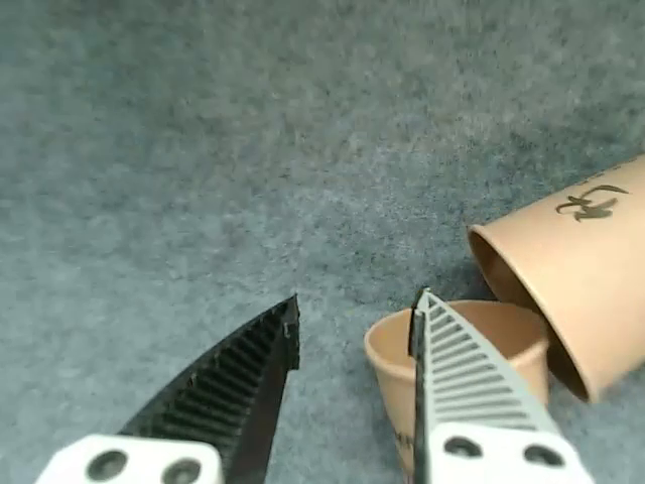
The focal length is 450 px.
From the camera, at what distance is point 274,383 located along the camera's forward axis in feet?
0.372

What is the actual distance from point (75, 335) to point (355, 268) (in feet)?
0.560

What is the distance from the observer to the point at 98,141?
0.882ft

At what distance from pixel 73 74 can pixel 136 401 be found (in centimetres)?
19.8

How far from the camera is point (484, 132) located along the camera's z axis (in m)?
0.214

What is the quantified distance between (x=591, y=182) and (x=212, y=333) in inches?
7.49

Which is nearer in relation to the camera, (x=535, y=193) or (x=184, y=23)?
(x=535, y=193)

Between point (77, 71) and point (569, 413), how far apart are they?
32.2cm

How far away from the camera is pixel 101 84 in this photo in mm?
271

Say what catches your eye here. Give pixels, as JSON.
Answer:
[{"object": "upright cup", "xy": [512, 329]}]

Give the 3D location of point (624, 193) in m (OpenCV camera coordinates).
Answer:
(0.104, -0.017, 0.157)

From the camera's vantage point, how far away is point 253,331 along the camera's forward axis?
0.117m

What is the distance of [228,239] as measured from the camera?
0.245 meters

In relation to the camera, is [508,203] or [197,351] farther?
[197,351]

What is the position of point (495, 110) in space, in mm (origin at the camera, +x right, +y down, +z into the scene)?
(81, -62, 214)

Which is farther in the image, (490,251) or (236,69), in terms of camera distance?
(236,69)

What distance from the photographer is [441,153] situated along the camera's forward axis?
21.8 centimetres

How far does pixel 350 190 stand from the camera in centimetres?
22.9
